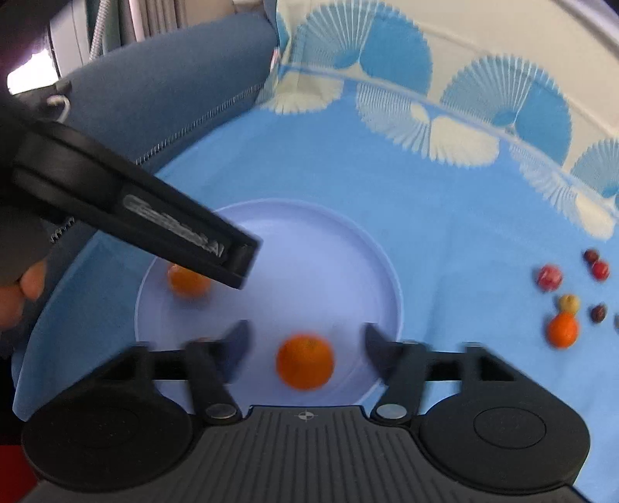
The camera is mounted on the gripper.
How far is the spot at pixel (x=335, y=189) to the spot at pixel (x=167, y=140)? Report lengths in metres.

About 0.224 metres

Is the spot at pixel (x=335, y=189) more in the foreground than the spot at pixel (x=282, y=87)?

Yep

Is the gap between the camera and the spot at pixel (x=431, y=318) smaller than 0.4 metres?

Yep

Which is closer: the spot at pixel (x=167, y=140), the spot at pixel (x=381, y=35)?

The spot at pixel (x=167, y=140)

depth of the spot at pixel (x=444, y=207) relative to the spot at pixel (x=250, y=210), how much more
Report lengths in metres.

About 0.051 metres

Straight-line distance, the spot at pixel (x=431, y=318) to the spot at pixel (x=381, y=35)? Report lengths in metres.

About 0.476 metres

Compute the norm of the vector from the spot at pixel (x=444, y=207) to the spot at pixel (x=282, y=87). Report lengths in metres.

About 0.380 metres

